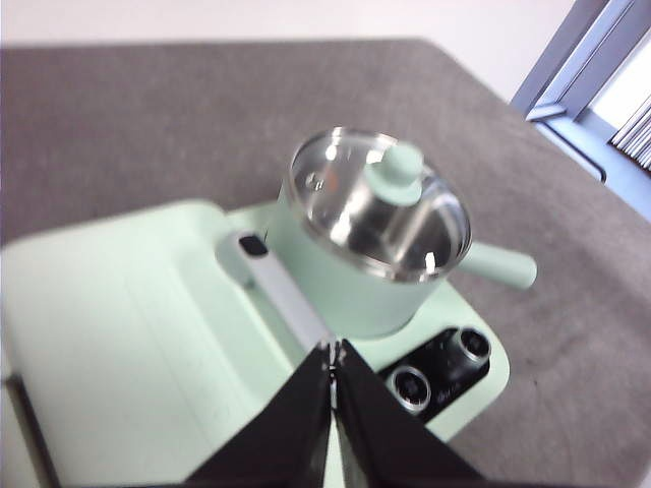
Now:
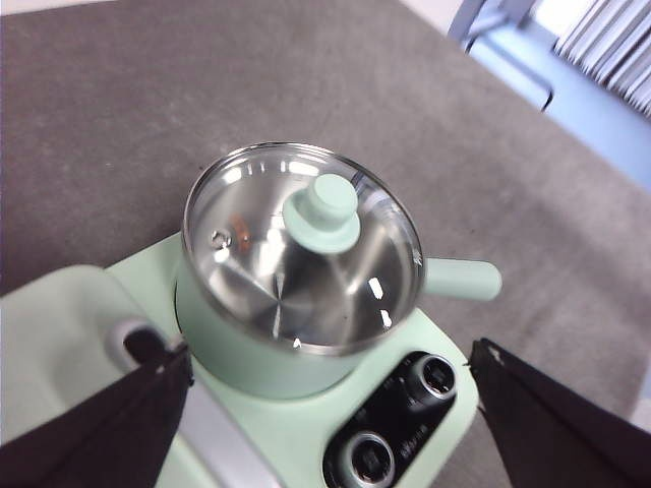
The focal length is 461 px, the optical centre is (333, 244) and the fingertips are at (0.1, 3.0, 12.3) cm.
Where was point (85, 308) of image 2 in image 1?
[204, 227]
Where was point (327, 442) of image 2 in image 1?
[376, 372]
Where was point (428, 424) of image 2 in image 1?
[462, 382]
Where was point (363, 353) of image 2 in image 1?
[415, 298]
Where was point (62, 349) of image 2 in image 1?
[185, 251]
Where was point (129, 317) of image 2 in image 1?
[240, 231]
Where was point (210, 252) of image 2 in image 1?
[306, 191]
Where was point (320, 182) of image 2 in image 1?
[396, 148]
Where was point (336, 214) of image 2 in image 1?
[406, 171]
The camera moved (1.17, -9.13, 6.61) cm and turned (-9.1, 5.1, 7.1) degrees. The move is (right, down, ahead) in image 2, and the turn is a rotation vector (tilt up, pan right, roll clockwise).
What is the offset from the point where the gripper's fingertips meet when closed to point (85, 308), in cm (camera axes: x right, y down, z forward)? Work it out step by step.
Match in image 1: (204, 227)
Lens distortion: small
Corrected for the turn = (204, 227) rotated by (9.1, -5.1, -7.1) degrees = (150, 171)
Disparity in y = 171 - 308 = -137 px
Pixels from centre = 171 - 244 = -73 px
Depth = (focal length × move down - pixels from centre × move ahead) / disparity = (461 × (-9.13) - (-73) × 6.61) / (-137) = (-4208.93 - (-482.53)) / (-137) = -3726.4 / (-137) = 27.2 cm
Right of the camera = (x - centre x) × depth / focal length = (85 - 333) × 27.2 / 461 = -14.6 cm
Down from the camera = (y - centre y) × depth / focal length = (308 - 244) × 27.2 / 461 = 3.8 cm
Offset = (right, down, depth) - fingertips = (-14.6, 3.8, 27.2) - (0.1, 3.0, 12.3) = (-14.7, 0.8, 14.9) cm
Between the fingers? no
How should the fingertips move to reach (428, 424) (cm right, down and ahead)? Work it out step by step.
Match in image 1: (462, 382)
Lens distortion: small
Corrected for the turn = (462, 382) rotated by (9.1, -5.1, -7.1) degrees = (426, 290)
Disparity in y = 290 - 424 = -134 px
Pixels from centre = 290 - 244 = 46 px
Depth = (focal length × move down - pixels from centre × move ahead) / disparity = (461 × (-9.13) - 46 × 6.61) / (-134) = (-4208.93 - 304.06) / (-134) = -4512.99 / (-134) = 33.7 cm
Right of the camera = (x - centre x) × depth / focal length = (428 - 333) × 33.7 / 461 = 6.9 cm
Down from the camera = (y - centre y) × depth / focal length = (424 - 244) × 33.7 / 461 = 13.2 cm
Offset = (right, down, depth) - fingertips = (6.9, 13.2, 33.7) - (0.1, 3.0, 12.3) = (6.8, 10.2, 21.4) cm
Between the fingers? no
